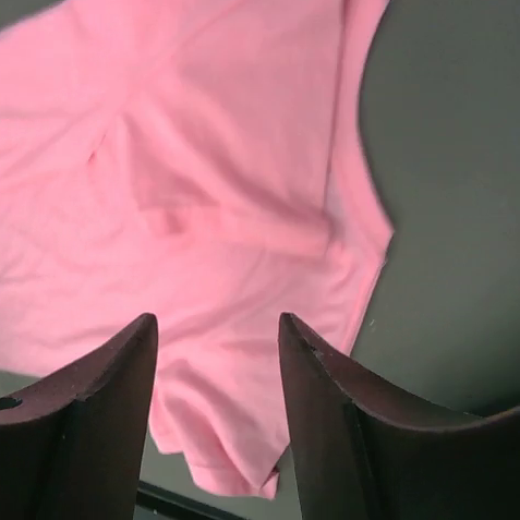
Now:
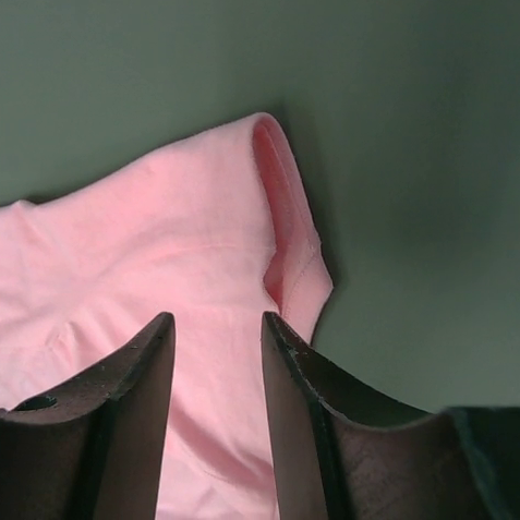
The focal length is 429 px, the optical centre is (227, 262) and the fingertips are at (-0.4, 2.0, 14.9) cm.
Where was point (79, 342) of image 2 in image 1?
[131, 135]
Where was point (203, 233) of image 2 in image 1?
out of view
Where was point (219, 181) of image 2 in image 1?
out of view
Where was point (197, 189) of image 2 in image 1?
out of view
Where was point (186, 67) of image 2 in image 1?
out of view
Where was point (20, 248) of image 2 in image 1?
[67, 48]
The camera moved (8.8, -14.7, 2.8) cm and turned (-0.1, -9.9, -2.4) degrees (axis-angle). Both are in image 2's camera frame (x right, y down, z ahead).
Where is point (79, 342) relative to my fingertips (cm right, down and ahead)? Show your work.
In image 1: (131, 135)
Lens distortion: small
Without the rotation = (131, 135) rotated by (0.1, 9.9, 2.4) degrees = (212, 135)
Parallax in y = 135 − 342 = -207 px
Pixels from centre = 135 − 262 = -127 px
Depth = (focal length × move down − pixels from centre × move ahead) ÷ parallax = (429 × (-14.7) − (-127) × 2.8) ÷ (-207) = (-6306.3 − (-355.6)) ÷ (-207) = -5950.7 ÷ (-207) = 28.7 cm
Right of the camera = (x − centre x) × depth ÷ focal length = (79 − 227) × 28.7 ÷ 429 = -9.9 cm
Down from the camera = (y − centre y) × depth ÷ focal length = (342 − 262) × 28.7 ÷ 429 = 5.4 cm
From the fingertips = (right, down, depth) − fingertips = (-9.9, 5.4, 28.7) − (-0.4, 2.0, 14.9) = (-9.5, 3.4, 13.8) cm
Would closing now pinch that exact spot? no
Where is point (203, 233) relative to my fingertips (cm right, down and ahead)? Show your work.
In image 1: out of view, so can't triangulate
Depth ≈ 19.6 cm
Right of the camera = (x − centre x) × depth ÷ focal length = (203 − 227) × 19.6 ÷ 429 = -1.1 cm
Down from the camera = (y − centre y) × depth ÷ focal length = (233 − 262) × 19.6 ÷ 429 = -1.3 cm
From the fingertips = (right, down, depth) − fingertips = (-1.1, -1.3, 19.6) − (-0.4, 2.0, 14.9) = (-0.7, -3.3, 4.7) cm
Would closing now pinch that exact spot? no
